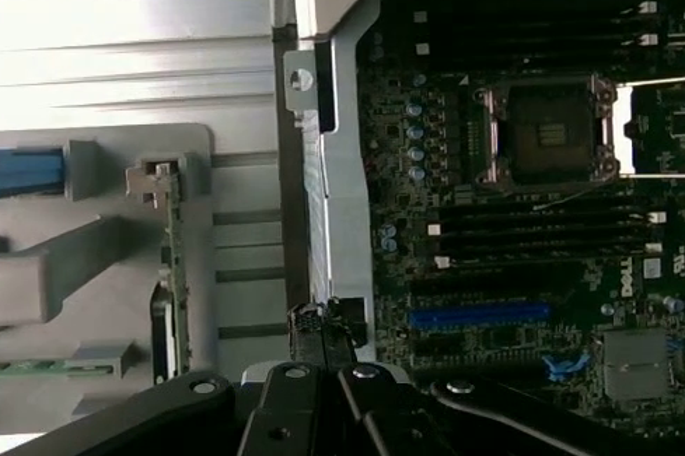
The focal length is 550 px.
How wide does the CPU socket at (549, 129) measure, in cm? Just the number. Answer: 8.3
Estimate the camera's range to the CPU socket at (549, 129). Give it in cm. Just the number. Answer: 36.2
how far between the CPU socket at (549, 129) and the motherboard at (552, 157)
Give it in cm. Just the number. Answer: 1.9
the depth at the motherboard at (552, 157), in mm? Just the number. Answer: 362
